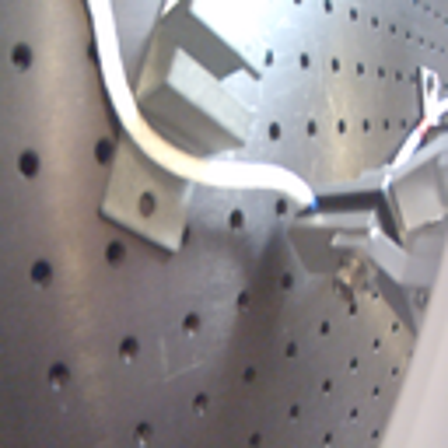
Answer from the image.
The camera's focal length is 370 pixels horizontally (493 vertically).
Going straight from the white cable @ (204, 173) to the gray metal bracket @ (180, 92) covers 0.025 m.
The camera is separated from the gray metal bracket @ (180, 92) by 0.087 m.
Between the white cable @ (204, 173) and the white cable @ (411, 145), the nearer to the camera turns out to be the white cable @ (204, 173).
